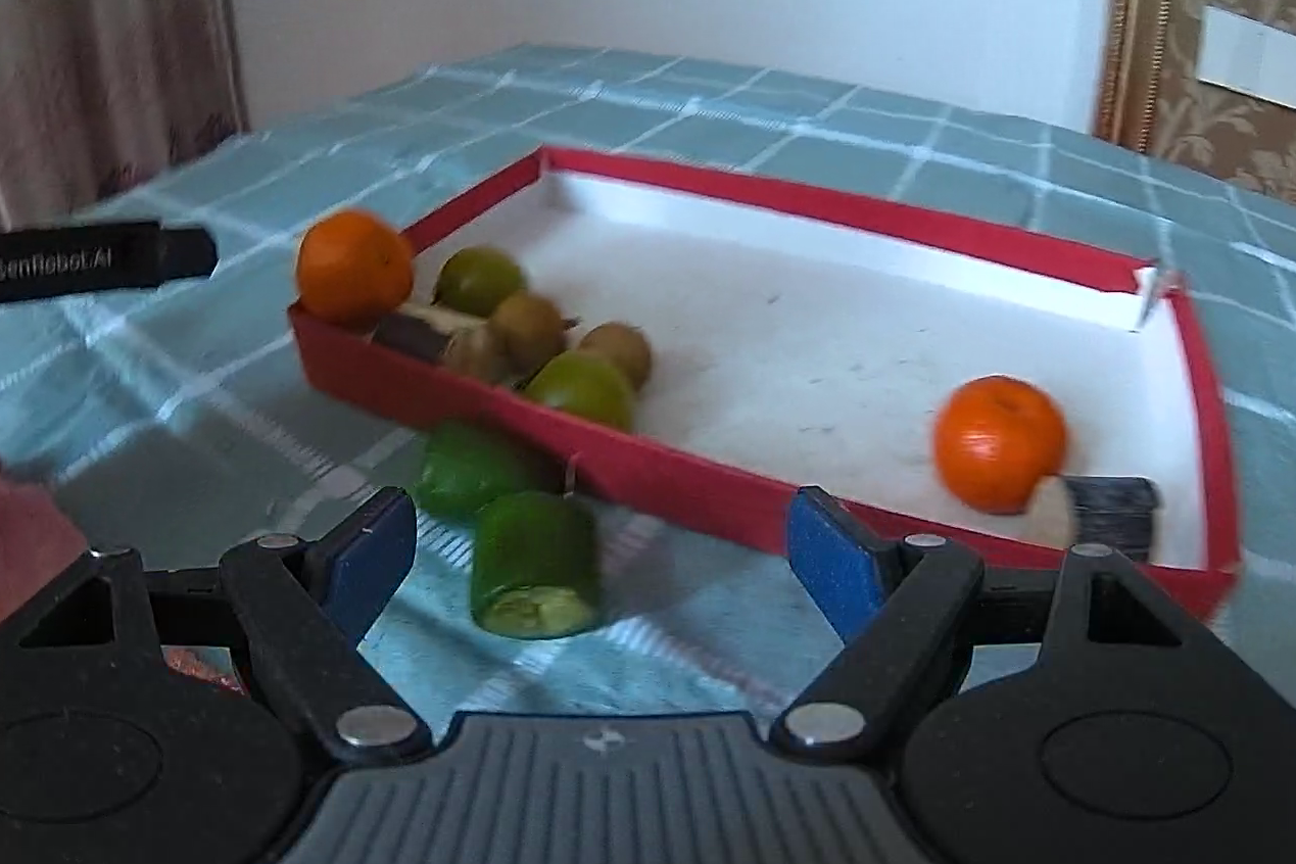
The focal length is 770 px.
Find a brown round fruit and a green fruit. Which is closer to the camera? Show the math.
Brown round fruit: at (623, 344), depth ≈ 25.7 cm
Green fruit: at (476, 280), depth ≈ 28.5 cm
Comparison: 25.7 < 28.5
Closer: brown round fruit
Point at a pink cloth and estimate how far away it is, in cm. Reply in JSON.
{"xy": [16, 538], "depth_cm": 18.1}
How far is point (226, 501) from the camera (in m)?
0.222
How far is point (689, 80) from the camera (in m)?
0.663
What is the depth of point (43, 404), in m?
0.261
